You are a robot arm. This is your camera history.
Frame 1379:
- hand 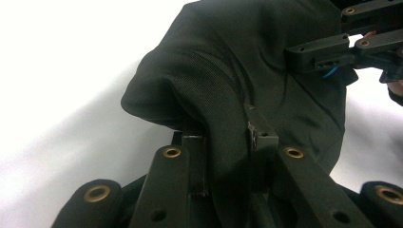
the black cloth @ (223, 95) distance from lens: 87 mm
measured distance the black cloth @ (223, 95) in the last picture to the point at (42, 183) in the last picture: 133 mm
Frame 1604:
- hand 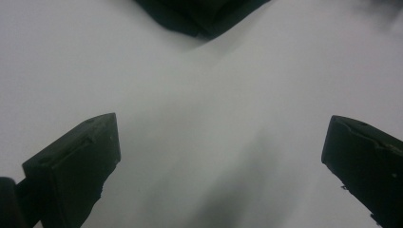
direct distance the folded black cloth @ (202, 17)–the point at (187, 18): 32 mm
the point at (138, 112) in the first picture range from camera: 106 mm
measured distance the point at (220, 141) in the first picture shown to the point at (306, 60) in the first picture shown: 123 mm
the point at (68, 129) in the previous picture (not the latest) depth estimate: 152 mm
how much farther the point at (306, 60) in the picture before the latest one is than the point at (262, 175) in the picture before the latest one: 81 mm
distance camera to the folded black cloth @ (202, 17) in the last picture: 169 mm
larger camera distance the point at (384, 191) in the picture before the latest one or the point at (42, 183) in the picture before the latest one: the point at (42, 183) in the picture before the latest one
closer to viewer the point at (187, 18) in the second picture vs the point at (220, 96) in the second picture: the point at (220, 96) in the second picture
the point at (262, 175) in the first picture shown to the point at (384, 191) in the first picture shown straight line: 36 mm
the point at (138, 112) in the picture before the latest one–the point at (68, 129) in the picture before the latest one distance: 82 mm
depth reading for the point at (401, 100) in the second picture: 193 mm
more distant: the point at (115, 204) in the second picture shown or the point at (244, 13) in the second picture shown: the point at (244, 13) in the second picture shown
